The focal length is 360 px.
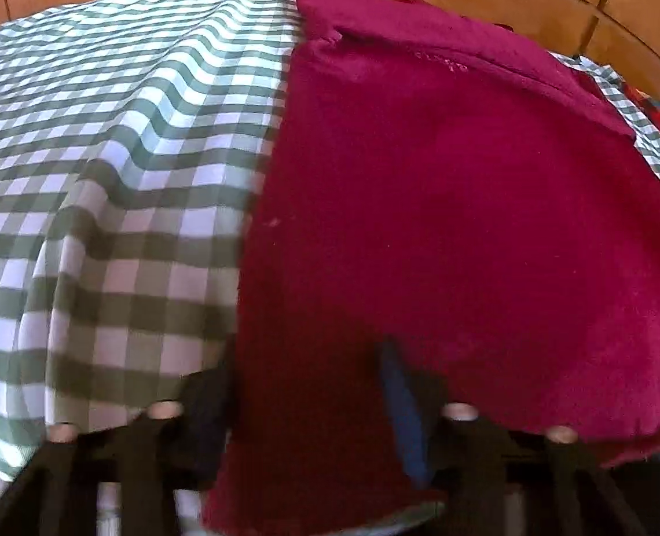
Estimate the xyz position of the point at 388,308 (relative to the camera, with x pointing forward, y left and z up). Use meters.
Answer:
(0.132, -0.022, -0.015)

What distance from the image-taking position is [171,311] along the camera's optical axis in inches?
4.74

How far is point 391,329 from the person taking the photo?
0.128 meters

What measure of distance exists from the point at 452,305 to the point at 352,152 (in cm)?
9.2

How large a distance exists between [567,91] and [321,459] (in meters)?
0.401

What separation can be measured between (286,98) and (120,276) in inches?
5.78

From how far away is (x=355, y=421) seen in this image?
0.109 meters

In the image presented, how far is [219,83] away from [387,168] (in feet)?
0.467

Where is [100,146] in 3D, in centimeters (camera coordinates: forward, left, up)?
(13.9, 11.0, 5.8)

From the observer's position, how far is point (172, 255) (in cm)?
13.2

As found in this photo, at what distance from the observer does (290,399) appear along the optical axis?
10.9cm

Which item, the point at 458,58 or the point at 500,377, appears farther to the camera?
the point at 458,58

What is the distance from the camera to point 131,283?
123 millimetres

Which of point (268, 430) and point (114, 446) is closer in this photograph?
point (114, 446)

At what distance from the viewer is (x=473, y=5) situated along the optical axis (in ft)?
1.531

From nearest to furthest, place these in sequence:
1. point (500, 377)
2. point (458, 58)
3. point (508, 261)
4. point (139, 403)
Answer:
point (139, 403)
point (500, 377)
point (508, 261)
point (458, 58)

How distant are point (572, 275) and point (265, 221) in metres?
0.155

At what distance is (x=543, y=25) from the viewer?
479 mm

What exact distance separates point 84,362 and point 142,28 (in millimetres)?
369

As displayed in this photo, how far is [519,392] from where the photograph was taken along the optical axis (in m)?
0.120

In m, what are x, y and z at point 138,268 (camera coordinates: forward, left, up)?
(0.127, 0.075, 0.000)

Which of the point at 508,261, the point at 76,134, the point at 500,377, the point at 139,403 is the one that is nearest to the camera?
the point at 139,403

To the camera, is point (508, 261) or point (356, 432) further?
point (508, 261)
